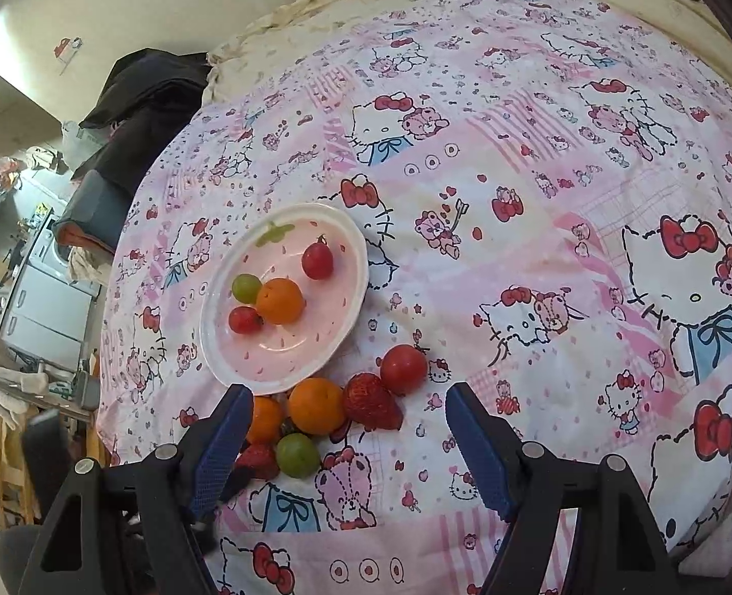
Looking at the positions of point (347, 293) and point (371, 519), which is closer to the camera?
point (371, 519)

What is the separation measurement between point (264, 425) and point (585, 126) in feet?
1.257

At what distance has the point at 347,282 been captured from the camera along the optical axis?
10.90 inches

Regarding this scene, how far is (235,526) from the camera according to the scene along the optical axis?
0.189m

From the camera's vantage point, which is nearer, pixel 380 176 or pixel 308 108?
pixel 380 176

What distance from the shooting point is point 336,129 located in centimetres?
36.9

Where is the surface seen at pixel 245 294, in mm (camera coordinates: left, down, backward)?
(123, -4, -306)

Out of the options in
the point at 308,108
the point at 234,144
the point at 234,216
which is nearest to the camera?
the point at 234,216

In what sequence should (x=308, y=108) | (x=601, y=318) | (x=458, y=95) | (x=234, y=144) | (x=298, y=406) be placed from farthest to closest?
(x=234, y=144), (x=308, y=108), (x=458, y=95), (x=298, y=406), (x=601, y=318)

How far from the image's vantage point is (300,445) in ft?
0.645

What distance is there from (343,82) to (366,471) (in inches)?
20.14

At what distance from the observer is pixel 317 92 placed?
0.444 m

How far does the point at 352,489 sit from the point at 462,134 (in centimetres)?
31.5

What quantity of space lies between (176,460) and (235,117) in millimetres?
738

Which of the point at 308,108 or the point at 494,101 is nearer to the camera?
the point at 494,101

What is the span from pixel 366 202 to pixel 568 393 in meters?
0.235

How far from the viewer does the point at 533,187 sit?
21.4 cm

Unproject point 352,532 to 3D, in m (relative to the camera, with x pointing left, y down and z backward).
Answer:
(0.007, 0.157, -0.167)

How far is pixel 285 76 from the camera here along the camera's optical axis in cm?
59.7

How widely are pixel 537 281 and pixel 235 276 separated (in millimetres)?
303

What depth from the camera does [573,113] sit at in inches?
8.51

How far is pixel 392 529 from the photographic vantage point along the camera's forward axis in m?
0.155

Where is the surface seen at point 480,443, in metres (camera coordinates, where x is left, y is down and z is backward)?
(-0.034, 0.043, -0.082)
